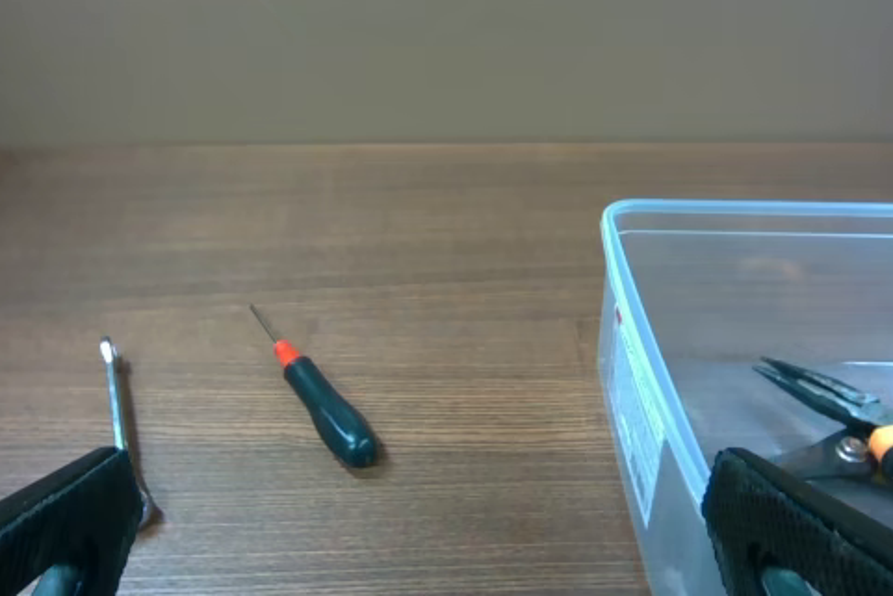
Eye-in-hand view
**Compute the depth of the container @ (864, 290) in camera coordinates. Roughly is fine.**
~317 mm

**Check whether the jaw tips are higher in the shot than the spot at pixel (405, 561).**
Yes

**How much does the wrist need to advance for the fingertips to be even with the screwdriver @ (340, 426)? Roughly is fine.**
~159 mm

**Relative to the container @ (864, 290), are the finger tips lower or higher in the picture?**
Lower

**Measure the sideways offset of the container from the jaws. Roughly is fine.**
233 mm to the right

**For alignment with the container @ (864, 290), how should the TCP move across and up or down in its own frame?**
233 mm to the right, 80 mm down

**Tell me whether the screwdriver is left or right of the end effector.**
Left

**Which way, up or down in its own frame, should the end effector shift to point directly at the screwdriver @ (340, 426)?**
Down

